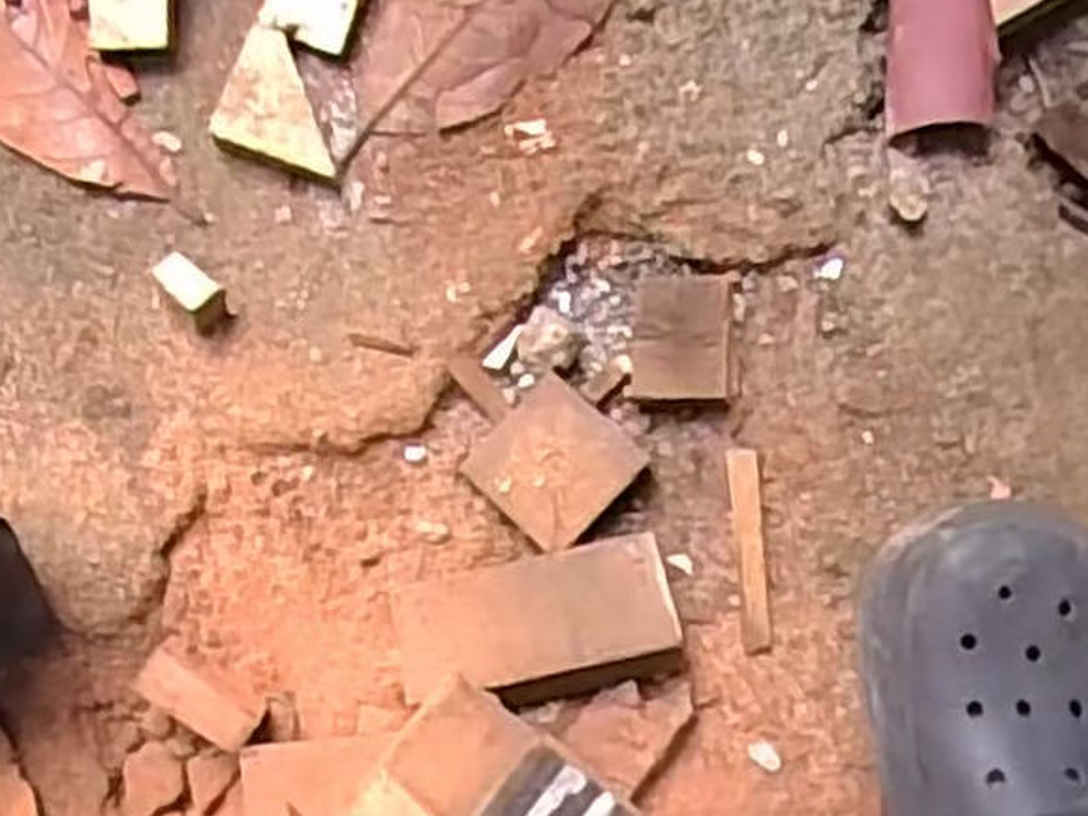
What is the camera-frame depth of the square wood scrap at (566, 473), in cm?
59.1
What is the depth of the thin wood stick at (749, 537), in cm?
58.8
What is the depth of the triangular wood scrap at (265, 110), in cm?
60.6
